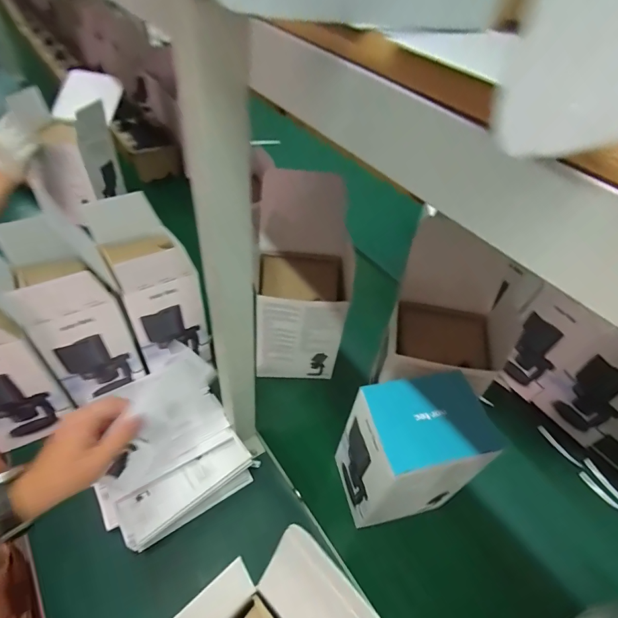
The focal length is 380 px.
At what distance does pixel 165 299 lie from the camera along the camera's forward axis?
60.1 centimetres

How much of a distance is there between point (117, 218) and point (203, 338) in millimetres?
251

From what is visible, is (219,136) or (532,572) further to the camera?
(532,572)

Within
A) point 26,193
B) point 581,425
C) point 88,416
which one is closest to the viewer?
point 88,416

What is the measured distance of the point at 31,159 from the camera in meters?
0.797

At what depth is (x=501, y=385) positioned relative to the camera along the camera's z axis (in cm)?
78.3

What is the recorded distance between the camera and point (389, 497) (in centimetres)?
49.9

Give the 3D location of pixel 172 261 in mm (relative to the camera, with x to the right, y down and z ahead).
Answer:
(-198, -69, 554)

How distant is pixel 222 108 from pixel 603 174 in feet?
0.805

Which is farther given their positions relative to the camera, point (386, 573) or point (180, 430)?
point (386, 573)

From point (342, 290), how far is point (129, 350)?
36.3cm

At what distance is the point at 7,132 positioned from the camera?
0.755m

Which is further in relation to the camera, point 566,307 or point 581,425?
point 581,425

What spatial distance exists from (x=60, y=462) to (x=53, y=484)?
0.021m

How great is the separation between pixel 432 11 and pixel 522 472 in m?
0.726

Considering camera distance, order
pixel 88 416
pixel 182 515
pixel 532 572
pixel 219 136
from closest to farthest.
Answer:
pixel 219 136 → pixel 88 416 → pixel 182 515 → pixel 532 572

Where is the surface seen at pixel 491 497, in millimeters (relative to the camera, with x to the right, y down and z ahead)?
(333, 343, 697)

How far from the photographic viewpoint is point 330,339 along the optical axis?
26.57 inches

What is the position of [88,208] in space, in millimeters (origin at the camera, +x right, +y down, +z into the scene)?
(-346, -158, 602)

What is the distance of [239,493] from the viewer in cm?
61.0

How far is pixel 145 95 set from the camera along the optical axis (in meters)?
1.332

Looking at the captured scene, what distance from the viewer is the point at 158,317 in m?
0.623

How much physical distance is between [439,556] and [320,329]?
460mm
